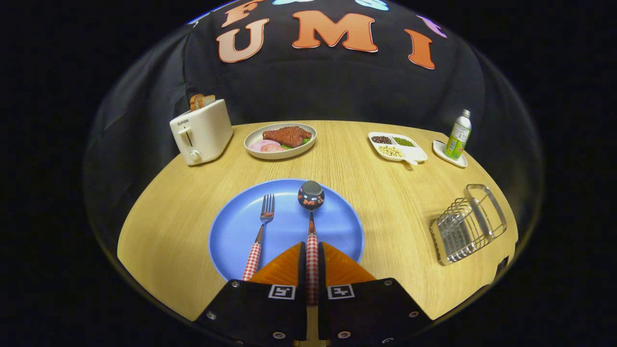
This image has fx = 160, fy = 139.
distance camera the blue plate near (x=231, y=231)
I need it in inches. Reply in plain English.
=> The z-distance from the camera to the blue plate near (x=231, y=231) is 7.8 in.
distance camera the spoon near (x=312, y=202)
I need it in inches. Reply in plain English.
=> The z-distance from the camera to the spoon near (x=312, y=202) is 7.3 in.
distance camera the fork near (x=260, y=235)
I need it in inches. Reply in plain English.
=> The z-distance from the camera to the fork near (x=260, y=235) is 7.1 in.
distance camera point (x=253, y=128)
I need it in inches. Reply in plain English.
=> The z-distance from the camera to point (x=253, y=128) is 22.2 in.
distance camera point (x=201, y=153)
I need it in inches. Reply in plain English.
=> The z-distance from the camera to point (x=201, y=153) is 13.3 in.
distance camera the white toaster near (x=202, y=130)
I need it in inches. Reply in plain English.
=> The z-distance from the camera to the white toaster near (x=202, y=130) is 12.0 in.
